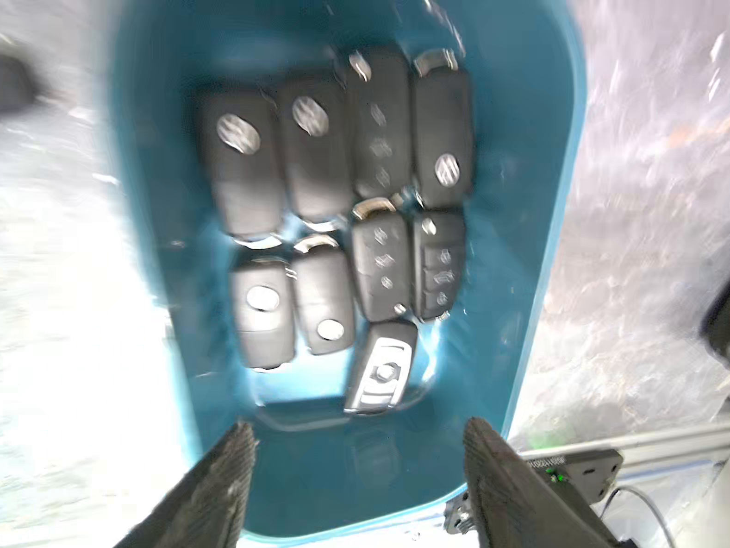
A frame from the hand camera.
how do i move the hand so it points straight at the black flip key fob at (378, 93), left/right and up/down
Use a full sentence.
In the plane at right angles to the fingers, the tool must move to align with the black flip key fob at (378, 93) by 1.0 cm right and 9.0 cm up.

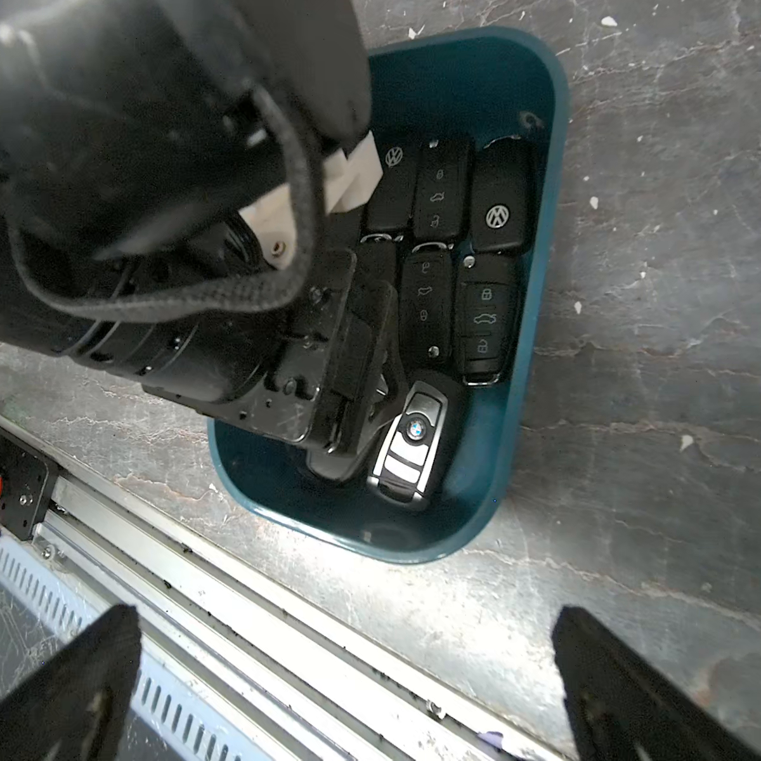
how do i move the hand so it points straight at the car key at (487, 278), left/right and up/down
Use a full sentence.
In the plane at right angles to the fingers, the tool must move to align with the car key at (487, 278) by 7.2 cm right and 3.1 cm up.

